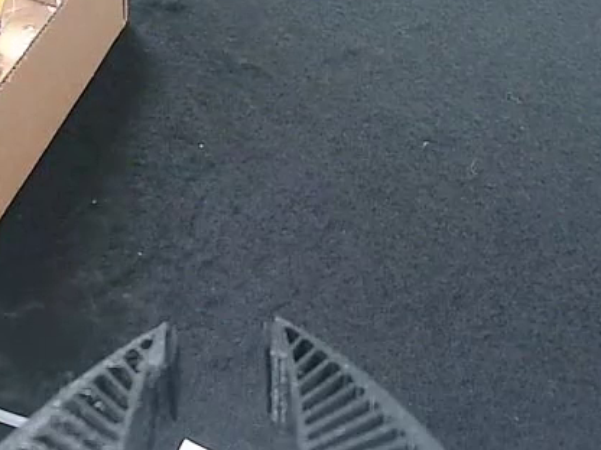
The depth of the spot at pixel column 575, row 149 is 35.1 centimetres.
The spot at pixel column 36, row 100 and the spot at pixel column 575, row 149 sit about 26.6 centimetres from each other.
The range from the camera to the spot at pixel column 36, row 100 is 28.8 centimetres.
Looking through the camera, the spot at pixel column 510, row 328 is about 29.0 centimetres away.
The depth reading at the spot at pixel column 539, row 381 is 27.9 centimetres.
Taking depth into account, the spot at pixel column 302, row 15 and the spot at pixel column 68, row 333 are 22.4 centimetres apart.
